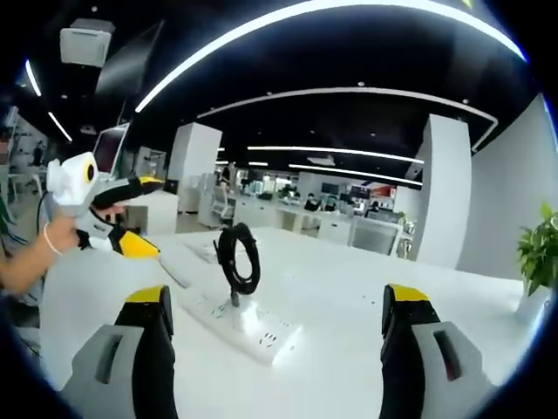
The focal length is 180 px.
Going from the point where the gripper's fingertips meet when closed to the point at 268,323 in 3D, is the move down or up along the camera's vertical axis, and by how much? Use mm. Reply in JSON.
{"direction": "down", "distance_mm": 119}

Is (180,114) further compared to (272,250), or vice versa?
(180,114)

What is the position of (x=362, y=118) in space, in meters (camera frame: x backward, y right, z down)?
(-2.913, 1.595, -1.695)

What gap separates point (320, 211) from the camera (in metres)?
3.048

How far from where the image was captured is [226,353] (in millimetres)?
194

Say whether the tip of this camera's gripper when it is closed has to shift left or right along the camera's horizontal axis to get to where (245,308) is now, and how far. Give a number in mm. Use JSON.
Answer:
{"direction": "left", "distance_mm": 53}

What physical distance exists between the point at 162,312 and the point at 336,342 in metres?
0.289

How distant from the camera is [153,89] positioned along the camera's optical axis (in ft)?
7.645

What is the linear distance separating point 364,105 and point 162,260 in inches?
131.07

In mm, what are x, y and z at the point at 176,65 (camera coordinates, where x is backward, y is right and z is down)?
(-1822, -1514, -2134)

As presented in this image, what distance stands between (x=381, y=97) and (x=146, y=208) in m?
3.540

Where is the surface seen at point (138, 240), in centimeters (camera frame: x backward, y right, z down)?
(-17.3, -16.7, 3.9)

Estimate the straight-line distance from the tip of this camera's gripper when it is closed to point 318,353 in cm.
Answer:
19.6

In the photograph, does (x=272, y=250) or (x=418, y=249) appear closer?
(x=272, y=250)

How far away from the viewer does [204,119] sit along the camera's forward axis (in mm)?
4310

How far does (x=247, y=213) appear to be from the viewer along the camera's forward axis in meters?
3.022

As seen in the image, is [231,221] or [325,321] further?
[231,221]

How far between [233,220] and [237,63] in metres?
2.690

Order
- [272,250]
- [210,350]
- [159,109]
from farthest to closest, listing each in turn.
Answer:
[159,109] > [272,250] > [210,350]

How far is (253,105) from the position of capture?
11.344ft

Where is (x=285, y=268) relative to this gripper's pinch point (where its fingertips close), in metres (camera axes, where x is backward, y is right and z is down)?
(-0.421, 0.013, 0.130)

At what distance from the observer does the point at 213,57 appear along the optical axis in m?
1.987

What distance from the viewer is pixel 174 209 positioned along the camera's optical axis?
1964 millimetres

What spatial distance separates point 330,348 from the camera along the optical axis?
225mm

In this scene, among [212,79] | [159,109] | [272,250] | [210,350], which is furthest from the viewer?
[159,109]

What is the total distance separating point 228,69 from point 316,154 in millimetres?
3385

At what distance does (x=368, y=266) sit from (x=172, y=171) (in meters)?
5.030
